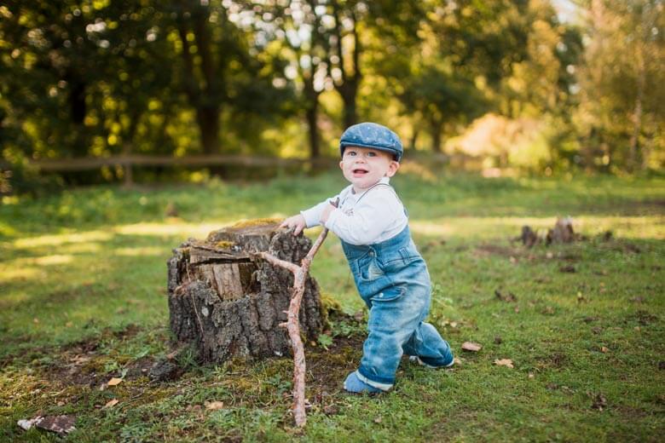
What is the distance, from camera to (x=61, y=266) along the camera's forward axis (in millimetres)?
8086

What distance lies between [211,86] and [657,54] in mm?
15632

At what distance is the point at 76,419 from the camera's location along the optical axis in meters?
3.40

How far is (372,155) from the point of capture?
3.54m

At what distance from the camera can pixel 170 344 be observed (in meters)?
4.27

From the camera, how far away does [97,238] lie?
402 inches

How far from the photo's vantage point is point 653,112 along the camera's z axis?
52.7 ft

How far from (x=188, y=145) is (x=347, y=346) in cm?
2418

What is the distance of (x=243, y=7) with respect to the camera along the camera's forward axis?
19188 millimetres

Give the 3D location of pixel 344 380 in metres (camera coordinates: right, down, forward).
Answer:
(0.09, 1.18, 3.73)

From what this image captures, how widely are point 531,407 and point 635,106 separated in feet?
54.6

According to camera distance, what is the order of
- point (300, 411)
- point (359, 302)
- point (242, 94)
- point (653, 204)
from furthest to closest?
point (242, 94) → point (653, 204) → point (359, 302) → point (300, 411)

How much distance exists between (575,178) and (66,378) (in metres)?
19.1

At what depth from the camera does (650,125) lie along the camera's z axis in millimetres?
17109

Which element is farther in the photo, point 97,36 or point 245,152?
point 245,152

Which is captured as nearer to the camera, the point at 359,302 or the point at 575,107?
the point at 359,302

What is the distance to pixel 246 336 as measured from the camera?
13.1 ft

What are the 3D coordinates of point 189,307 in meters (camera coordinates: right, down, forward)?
(-1.16, 0.70, 4.08)

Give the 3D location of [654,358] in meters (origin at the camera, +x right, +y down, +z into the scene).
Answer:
(2.53, 1.08, 3.96)

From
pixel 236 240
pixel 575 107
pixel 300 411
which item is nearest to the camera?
pixel 300 411

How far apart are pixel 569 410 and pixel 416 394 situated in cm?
99

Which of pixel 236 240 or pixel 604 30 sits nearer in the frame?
pixel 236 240

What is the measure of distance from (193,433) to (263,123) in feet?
75.3
